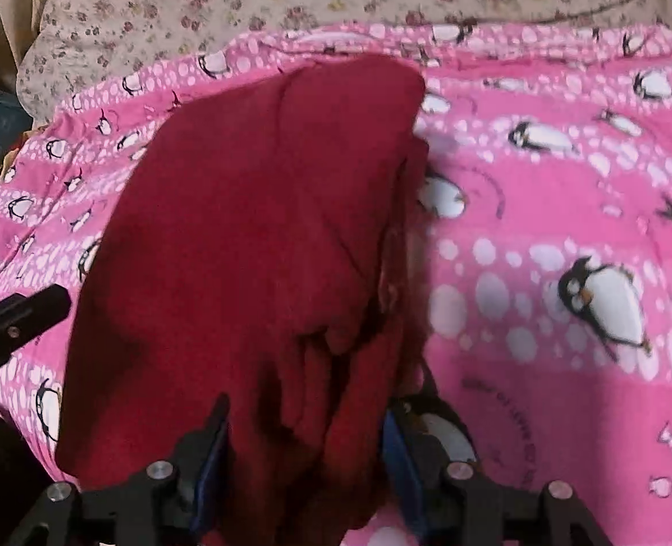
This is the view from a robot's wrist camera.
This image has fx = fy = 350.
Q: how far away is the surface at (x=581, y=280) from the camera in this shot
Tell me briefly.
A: 5.6 inches, roughly.
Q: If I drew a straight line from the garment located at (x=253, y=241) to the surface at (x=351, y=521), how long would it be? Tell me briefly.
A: Close to 4.3 inches.
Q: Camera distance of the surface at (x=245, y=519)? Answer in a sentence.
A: The depth is 3.0 inches.
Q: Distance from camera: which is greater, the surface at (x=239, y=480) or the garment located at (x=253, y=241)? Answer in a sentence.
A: My answer is the garment located at (x=253, y=241).
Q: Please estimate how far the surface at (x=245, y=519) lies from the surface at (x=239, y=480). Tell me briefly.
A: About 0.5 inches, straight-line.
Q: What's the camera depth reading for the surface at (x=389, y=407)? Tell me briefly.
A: 4.1 inches from the camera.
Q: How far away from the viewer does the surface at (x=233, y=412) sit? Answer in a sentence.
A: The surface at (x=233, y=412) sits about 3.7 inches away.
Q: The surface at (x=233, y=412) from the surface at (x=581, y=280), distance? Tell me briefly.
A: ~6.4 inches
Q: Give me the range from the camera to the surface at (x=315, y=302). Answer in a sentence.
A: It's about 4.1 inches away.
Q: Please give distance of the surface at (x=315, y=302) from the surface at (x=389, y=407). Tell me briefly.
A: 1.6 inches
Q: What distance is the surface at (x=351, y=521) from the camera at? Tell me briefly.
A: 3.8 inches or so.
